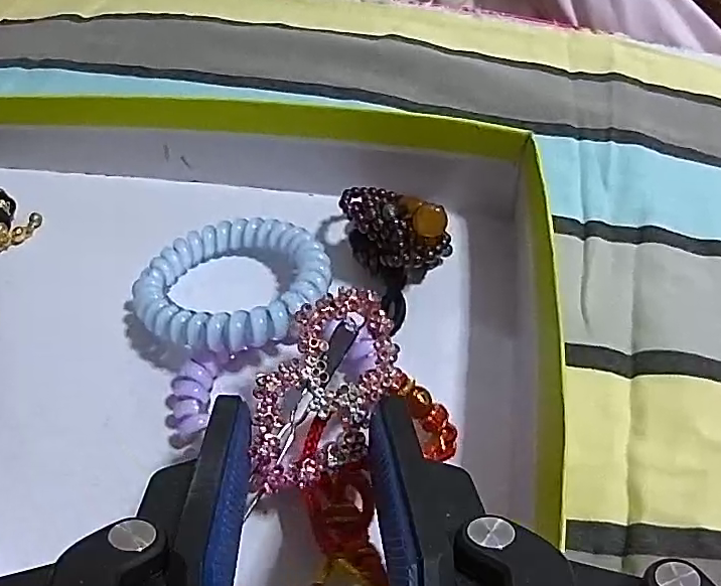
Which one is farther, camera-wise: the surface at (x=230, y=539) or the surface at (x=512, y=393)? The surface at (x=512, y=393).
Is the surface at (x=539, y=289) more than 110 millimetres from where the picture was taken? Yes.
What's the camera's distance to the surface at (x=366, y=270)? About 178 millimetres.
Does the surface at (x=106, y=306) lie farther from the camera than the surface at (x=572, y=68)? No.
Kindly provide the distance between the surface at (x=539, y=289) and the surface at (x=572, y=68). About 160 millimetres.
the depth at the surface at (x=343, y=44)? About 267 millimetres.
